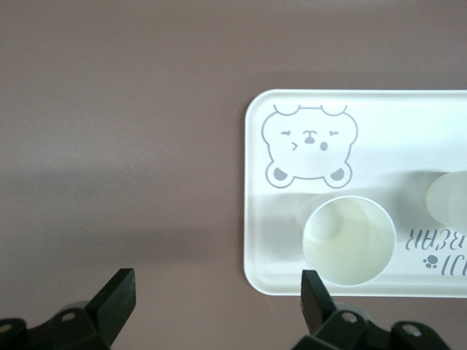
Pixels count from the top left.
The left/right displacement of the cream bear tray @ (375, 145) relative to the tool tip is 161 mm to the right.
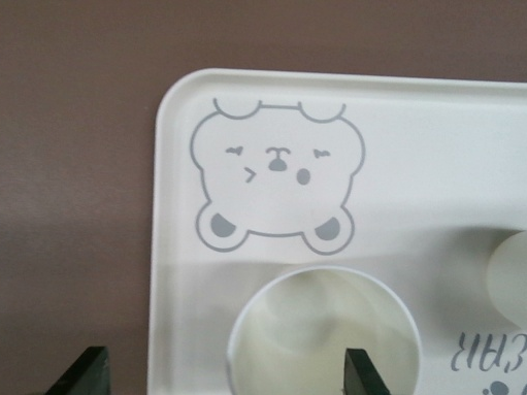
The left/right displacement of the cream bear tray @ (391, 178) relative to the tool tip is 94 mm to the right.
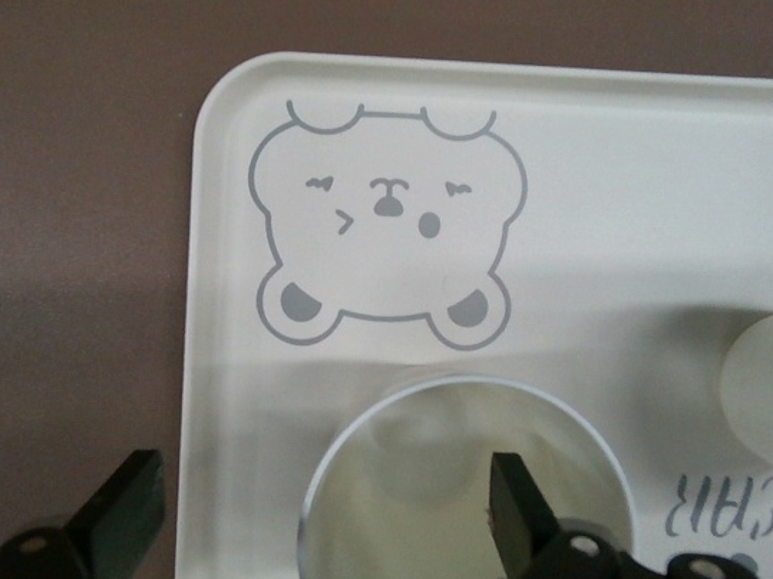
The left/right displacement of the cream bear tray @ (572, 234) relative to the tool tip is 90 mm to the right.
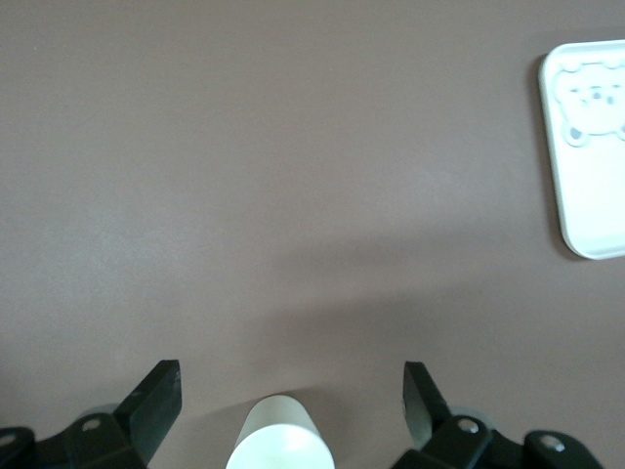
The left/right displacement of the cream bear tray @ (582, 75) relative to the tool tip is 292 mm to the right.
